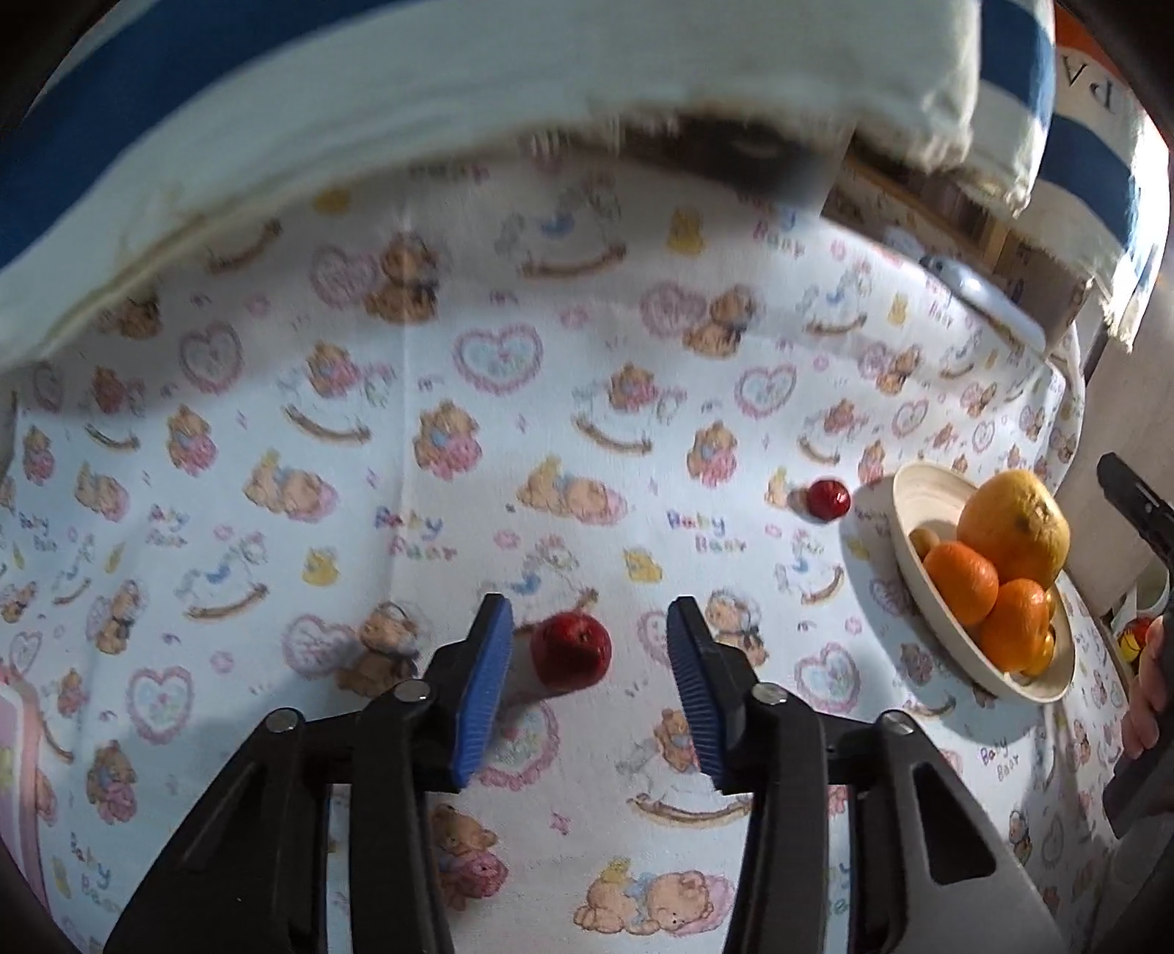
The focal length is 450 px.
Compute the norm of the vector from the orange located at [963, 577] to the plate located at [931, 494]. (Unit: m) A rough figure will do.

Close to 0.12 meters.

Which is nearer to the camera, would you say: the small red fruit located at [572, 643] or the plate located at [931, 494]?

The small red fruit.

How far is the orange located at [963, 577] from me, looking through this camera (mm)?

About 157 millimeters.

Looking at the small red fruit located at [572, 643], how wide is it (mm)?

My estimate is 26 millimeters.

